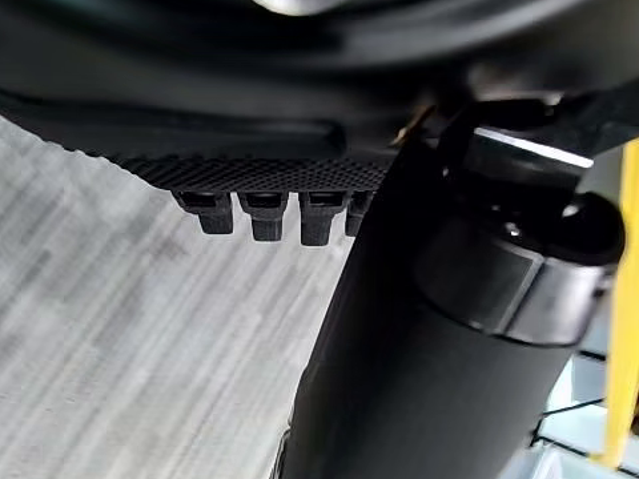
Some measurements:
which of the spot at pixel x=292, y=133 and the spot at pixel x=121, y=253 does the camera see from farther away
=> the spot at pixel x=121, y=253
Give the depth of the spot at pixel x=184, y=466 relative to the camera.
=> about 79.8 centimetres
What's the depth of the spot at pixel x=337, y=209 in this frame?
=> about 14.3 centimetres
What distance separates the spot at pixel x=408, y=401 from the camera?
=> about 6.4 centimetres
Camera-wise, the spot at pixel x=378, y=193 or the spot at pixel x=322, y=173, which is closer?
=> the spot at pixel x=378, y=193
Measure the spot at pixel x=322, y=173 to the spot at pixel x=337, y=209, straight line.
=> about 5.4 centimetres
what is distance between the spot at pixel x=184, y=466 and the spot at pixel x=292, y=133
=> about 92.5 centimetres
